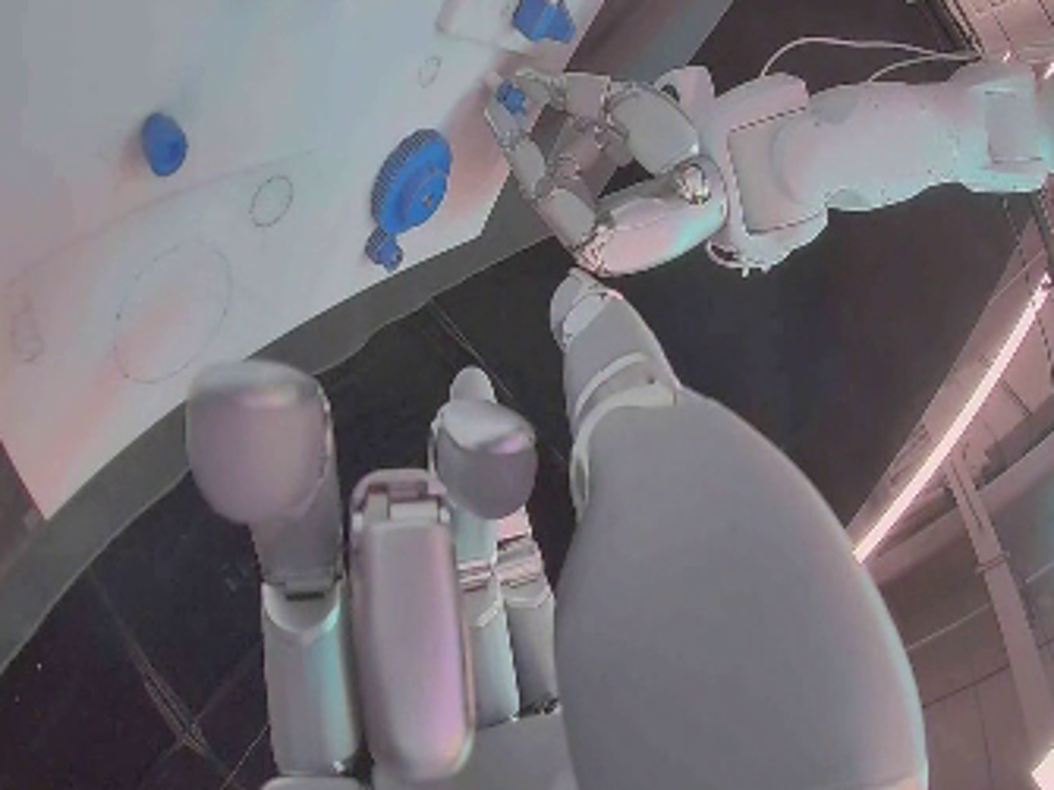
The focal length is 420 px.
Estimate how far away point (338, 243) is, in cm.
22.2
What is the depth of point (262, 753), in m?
0.484
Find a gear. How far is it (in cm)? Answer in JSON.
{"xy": [407, 184], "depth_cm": 22.3}
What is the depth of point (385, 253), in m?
0.250
